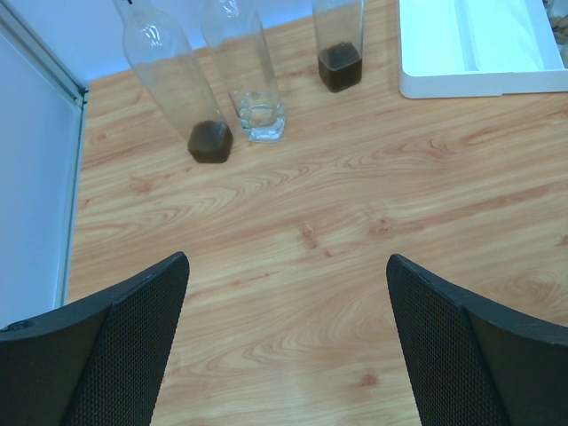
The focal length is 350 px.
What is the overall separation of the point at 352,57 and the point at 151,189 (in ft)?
1.120

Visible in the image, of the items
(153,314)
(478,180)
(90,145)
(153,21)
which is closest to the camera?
(153,314)

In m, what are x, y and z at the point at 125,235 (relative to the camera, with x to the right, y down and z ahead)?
(-0.226, 0.027, 0.473)

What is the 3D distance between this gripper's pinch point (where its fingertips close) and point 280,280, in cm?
26.5

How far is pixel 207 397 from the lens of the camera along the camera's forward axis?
0.364 metres

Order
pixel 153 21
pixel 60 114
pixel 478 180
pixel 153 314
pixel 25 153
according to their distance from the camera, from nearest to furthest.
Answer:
pixel 153 314 → pixel 153 21 → pixel 478 180 → pixel 25 153 → pixel 60 114

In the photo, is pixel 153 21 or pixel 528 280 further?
pixel 528 280

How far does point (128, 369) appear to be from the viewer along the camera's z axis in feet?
0.309

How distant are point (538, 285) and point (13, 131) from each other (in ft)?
2.328

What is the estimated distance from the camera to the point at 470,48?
51.2 centimetres

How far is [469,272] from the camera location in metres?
0.376

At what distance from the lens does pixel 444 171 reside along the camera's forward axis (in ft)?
1.429

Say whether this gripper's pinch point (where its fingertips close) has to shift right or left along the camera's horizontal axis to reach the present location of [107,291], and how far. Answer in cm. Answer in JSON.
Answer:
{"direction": "left", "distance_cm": 5.2}

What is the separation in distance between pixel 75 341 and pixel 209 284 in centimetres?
35.9

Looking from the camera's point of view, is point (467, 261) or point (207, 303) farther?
point (207, 303)

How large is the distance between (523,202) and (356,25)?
29.9cm

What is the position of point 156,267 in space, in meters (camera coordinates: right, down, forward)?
(-0.048, 0.019, 0.124)

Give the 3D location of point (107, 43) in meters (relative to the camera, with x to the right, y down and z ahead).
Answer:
(-0.325, -0.308, 0.611)

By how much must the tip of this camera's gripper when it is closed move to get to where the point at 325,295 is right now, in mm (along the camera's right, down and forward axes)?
(41, 70, 242)

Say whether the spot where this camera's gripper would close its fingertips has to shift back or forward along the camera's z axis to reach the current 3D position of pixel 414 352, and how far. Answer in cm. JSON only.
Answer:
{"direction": "back", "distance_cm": 3.3}

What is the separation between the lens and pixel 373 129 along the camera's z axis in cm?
48.3

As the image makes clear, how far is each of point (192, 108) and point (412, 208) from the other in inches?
11.54

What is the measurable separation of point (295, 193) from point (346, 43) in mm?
211

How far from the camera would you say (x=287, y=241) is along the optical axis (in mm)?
429

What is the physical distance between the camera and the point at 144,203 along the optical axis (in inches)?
19.38

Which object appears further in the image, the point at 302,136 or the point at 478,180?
the point at 302,136

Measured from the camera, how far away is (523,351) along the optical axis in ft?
0.207
